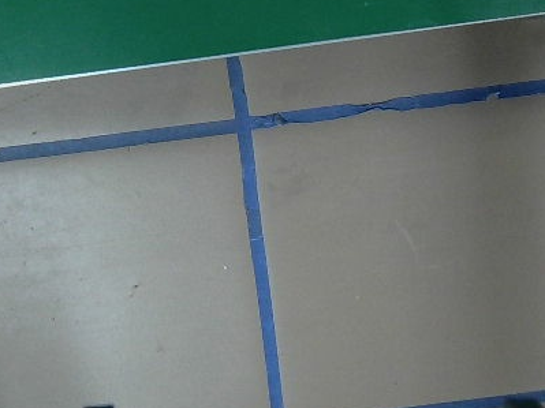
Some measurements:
estimated 3D distance, the spot at [342, 280] to the spot at [93, 190] (metres): 0.19
camera-to-spot at [146, 392] distance (metres): 0.49
the spot at [342, 280] range from camera (metres): 0.48
the spot at [245, 330] distance from viewpoint (metres): 0.48
